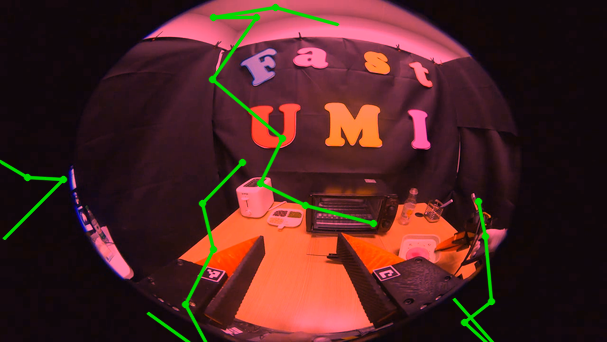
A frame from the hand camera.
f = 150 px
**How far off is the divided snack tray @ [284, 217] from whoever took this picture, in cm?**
~66.2 cm

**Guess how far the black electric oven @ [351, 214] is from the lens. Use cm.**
~61.4 cm

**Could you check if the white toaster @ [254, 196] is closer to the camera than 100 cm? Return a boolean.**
true

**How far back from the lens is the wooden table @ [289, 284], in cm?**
~30.8 cm

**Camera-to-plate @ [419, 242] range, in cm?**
~38.1 cm

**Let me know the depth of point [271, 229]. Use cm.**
~58.5 cm

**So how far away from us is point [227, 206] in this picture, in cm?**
~95.5 cm

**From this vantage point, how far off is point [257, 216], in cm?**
~66.4 cm

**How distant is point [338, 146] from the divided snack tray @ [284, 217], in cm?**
~53.4 cm

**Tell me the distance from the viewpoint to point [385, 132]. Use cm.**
~79.7 cm

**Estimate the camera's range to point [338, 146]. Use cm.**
~84.7 cm

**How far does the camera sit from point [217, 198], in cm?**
~88.0 cm

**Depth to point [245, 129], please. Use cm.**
~84.5 cm

